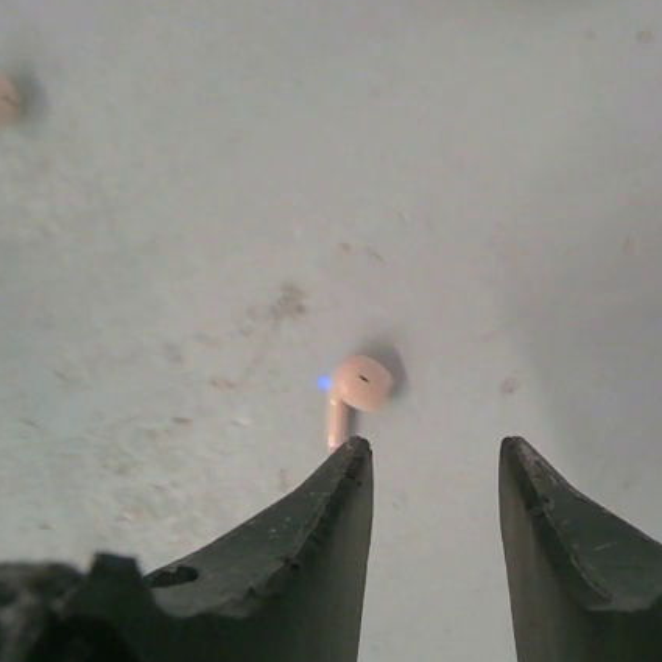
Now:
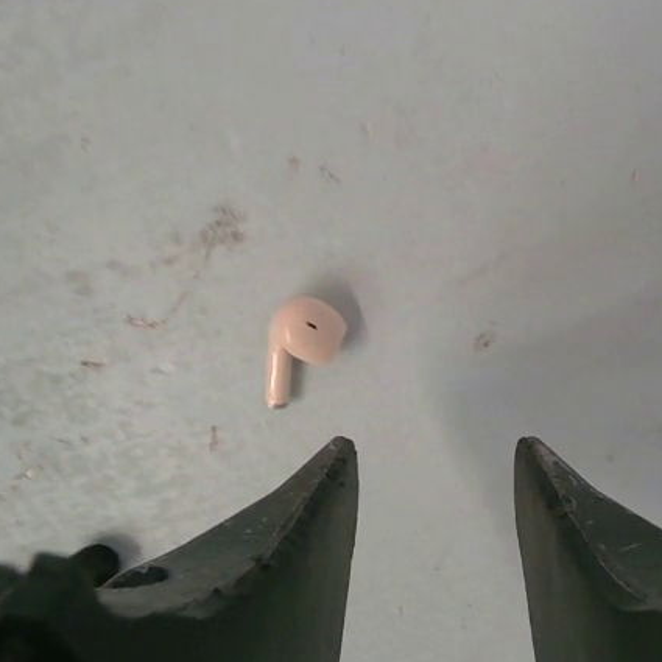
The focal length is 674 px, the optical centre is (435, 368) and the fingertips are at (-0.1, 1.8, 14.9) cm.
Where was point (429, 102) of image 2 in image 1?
[453, 193]
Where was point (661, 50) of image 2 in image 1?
[642, 140]
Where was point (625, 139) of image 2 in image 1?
[617, 213]
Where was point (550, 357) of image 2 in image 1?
[566, 398]
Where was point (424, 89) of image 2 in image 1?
[449, 183]
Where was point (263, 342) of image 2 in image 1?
[323, 396]
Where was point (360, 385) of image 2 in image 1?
[405, 429]
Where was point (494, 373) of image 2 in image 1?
[518, 414]
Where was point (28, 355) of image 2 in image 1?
[131, 415]
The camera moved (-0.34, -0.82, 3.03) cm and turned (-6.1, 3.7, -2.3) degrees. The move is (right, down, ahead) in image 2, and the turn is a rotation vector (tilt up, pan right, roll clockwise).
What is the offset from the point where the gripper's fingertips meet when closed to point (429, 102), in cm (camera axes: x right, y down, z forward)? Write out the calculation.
Same point in image 1: (453, 193)
Lens distortion: small, but the shift is too small to rely on once the turn is undone
Estimated depth ≈ 15.7 cm
Right of the camera = (x − centre x) × depth ÷ focal length = (429 − 435) × 15.7 ÷ 674 = -0.1 cm
Down from the camera = (y − centre y) × depth ÷ focal length = (102 − 368) × 15.7 ÷ 674 = -6.2 cm
Offset = (right, down, depth) − fingertips = (-0.1, -6.2, 15.7) − (-0.1, 1.8, 14.9) = (0.0, -8.0, 0.8) cm
If I closed now, would that point be between the fingertips? no
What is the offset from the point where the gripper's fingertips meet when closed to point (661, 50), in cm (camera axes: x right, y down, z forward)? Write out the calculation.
Same point in image 1: (642, 140)
Lens distortion: small
Without the rotation = (642, 140) rotated by (6.1, -3.7, 2.3) degrees = (613, 70)
Disparity in x = 613 − 661 = -48 px
Pixels from centre = 613 − 435 = 178 px
Depth = (focal length × move right − pixels from centre × move ahead) ÷ disparity = (674 × (-0.34) − 178 × 3.03) ÷ (-48) = (-229.16 − 539.34) ÷ (-48) = -768.5 ÷ (-48) = 16.0 cm
Right of the camera = (x − centre x) × depth ÷ focal length = (661 − 435) × 16.0 ÷ 674 = 5.4 cm
Down from the camera = (y − centre y) × depth ÷ focal length = (50 − 368) × 16.0 ÷ 674 = -7.5 cm
Offset = (right, down, depth) − fingertips = (5.4, -7.5, 16.0) − (-0.1, 1.8, 14.9) = (5.5, -9.3, 1.1) cm
If I closed now, would that point be between the fingertips? no
